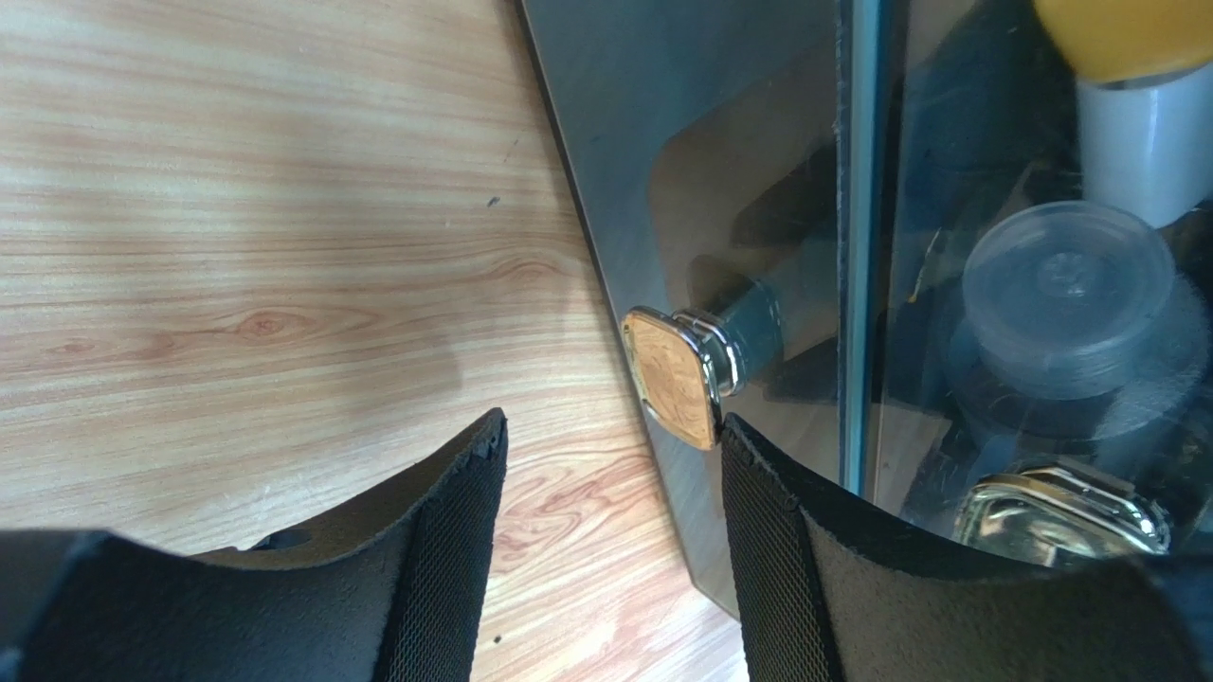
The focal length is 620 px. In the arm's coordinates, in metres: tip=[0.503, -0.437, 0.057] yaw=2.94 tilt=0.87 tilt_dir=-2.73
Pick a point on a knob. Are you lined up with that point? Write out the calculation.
Knob: at (673, 376)
Where the gripper would land, going straight down: (521, 375)
Gap right in the picture ≈ 0.013 m
Gap up in the picture ≈ 0.012 m
Picture right, in the arm's axes = (cos(yaw), sin(yaw)) = (cos(2.94), sin(2.94)) = (-0.980, 0.200)
Picture up, in the arm's axes = (-sin(yaw), cos(yaw)) = (-0.200, -0.980)
Move = gap right × picture right + gap up × picture up = 0.013 × (-0.980, 0.200) + 0.012 × (-0.200, -0.980) = (-0.015, -0.009) m
Target = tip + move = (0.503, -0.437) + (-0.015, -0.009) = (0.488, -0.446) m
Distance to move = √((-0.015)² + (-0.009)²) = 0.017 m
Lined up (within 0.02 m)? 0.017 < 0.02, so yes
